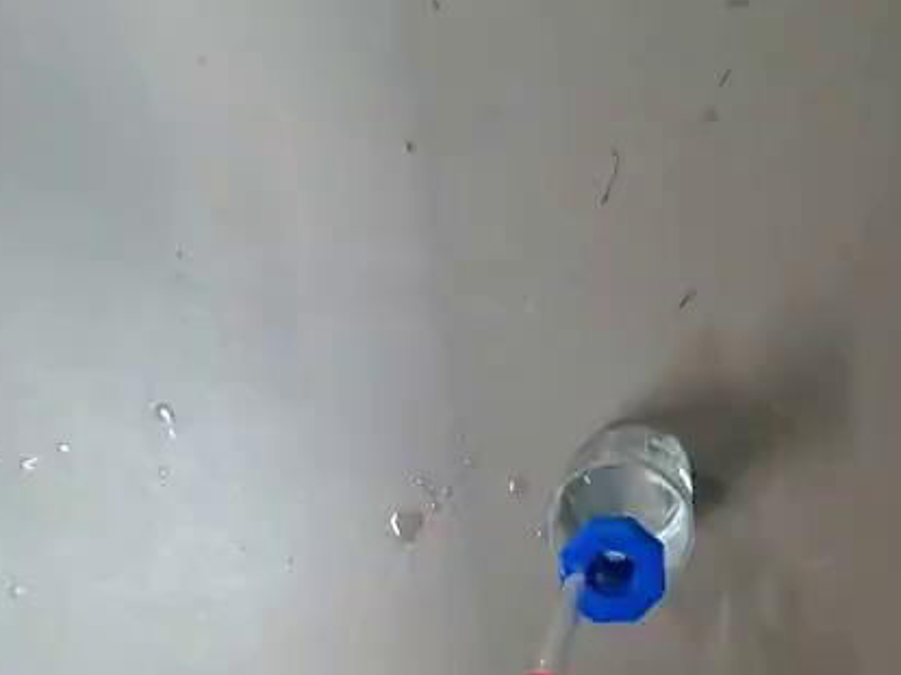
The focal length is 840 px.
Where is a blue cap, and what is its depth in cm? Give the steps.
Position in the image: (611, 552)
Endpoints: (613, 517), (613, 621)
Size in pixels = 621 − 517 = 104 px
Physical size ≈ 3.5 cm
Depth = focal length × physical size / size in pixels = 840 × 3.5 / 104 = 28.3 cm
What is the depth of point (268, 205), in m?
0.37
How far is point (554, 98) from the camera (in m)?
0.34
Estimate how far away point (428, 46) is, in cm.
34.3
